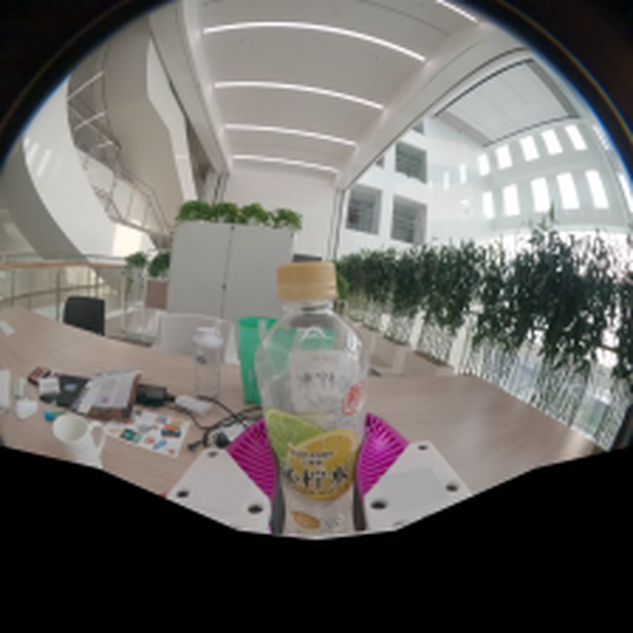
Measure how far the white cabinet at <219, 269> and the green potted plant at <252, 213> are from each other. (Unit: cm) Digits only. 86.1
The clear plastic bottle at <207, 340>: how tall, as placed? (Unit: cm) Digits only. 19.6
